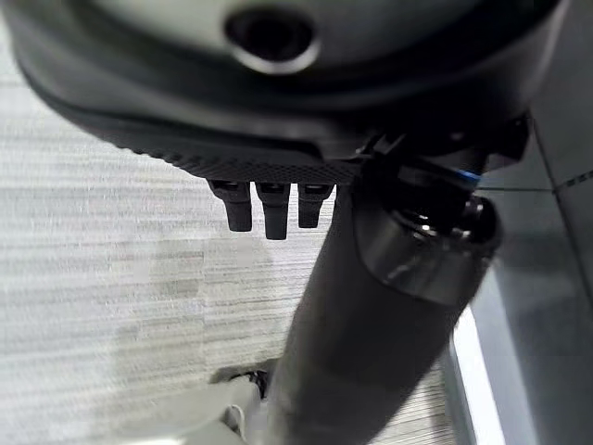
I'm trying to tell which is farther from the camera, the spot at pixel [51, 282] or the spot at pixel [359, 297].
the spot at pixel [51, 282]

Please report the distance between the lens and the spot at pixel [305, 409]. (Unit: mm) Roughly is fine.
85 mm

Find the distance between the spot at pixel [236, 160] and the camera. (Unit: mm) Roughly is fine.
74 mm

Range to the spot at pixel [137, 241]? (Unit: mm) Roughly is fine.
561 mm

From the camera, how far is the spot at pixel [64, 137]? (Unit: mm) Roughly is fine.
581 mm

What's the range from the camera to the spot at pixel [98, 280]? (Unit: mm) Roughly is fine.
529 mm

